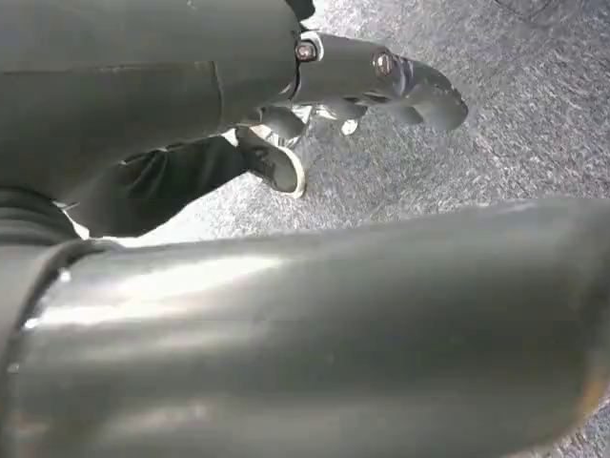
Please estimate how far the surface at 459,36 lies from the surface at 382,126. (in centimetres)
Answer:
19.3 centimetres
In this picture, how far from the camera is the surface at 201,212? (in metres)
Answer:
1.077 metres
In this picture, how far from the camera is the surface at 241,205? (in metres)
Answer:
0.963 metres
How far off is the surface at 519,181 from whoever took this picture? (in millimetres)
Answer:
527 millimetres
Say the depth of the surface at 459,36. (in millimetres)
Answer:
661 millimetres
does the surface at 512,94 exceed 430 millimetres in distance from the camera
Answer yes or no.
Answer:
yes
